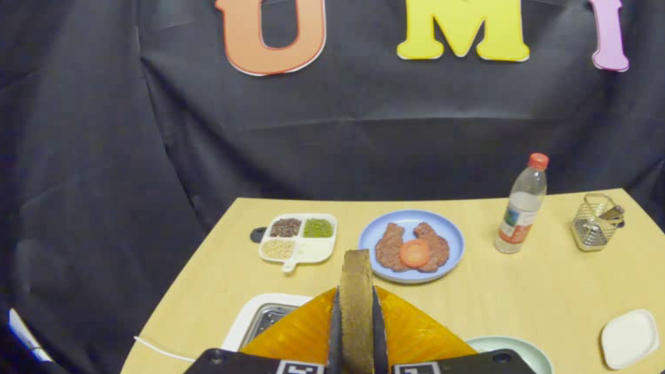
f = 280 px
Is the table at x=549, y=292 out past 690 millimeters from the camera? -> No
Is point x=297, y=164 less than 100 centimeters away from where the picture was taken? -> Yes
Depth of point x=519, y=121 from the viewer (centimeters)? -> 62.5 centimeters
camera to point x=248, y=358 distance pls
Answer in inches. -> 2.8 inches
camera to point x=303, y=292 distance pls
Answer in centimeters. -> 47.2 centimeters
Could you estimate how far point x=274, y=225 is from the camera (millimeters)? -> 620 millimeters
